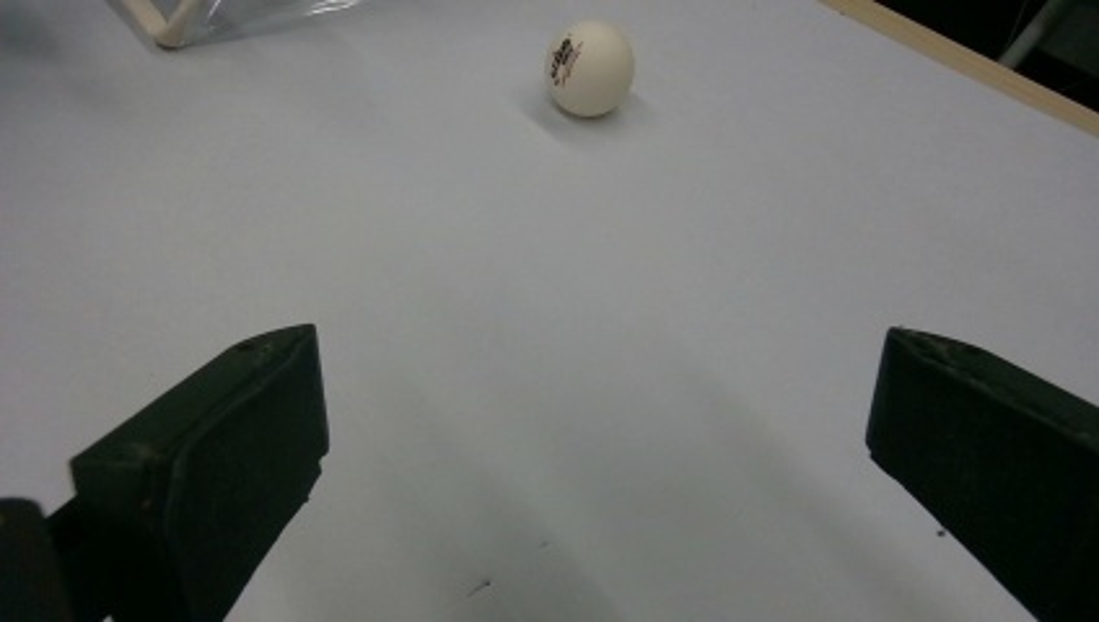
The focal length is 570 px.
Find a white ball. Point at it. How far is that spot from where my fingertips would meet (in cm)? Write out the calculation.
Where the fingertips would meet: pixel (593, 343), depth ≈ 11.2 cm
White ball: pixel (589, 58), depth ≈ 23.3 cm
Ahead = object depth − fingertip depth = 23.3 − 11.2 = 12.1 cm
Right of the fingertips ≈ 0.8 cm
Down from the fingertips ≈ -11.1 cm
Straight-line distance = √(ahead² + right² + down²) = √(12.1² + 0.8² + (-11.1)²) = 16.4 cm
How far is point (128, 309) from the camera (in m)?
0.175
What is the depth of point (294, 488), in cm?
7.6
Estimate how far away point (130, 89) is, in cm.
23.7
